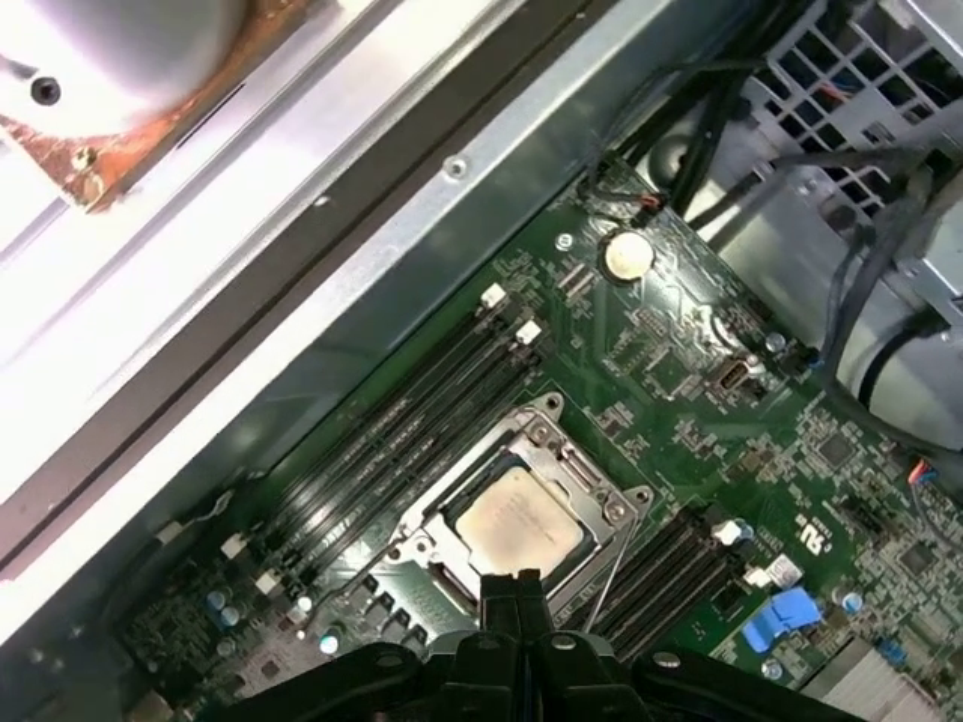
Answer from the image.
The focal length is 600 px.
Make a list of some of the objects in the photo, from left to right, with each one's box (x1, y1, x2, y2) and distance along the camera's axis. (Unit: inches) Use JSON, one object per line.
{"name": "copper heatsink", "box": [0, 0, 314, 211], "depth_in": 10.7}
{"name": "green motherboard", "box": [119, 190, 963, 719], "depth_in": 10.1}
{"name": "black memory slot", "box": [271, 317, 509, 543], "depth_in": 10.1}
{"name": "black memory slot", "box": [290, 338, 509, 549], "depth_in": 10.1}
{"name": "black cable", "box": [688, 147, 927, 232], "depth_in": 8.8}
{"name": "black cable", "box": [822, 227, 873, 353], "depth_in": 7.9}
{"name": "black cable", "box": [858, 308, 949, 409], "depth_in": 10.4}

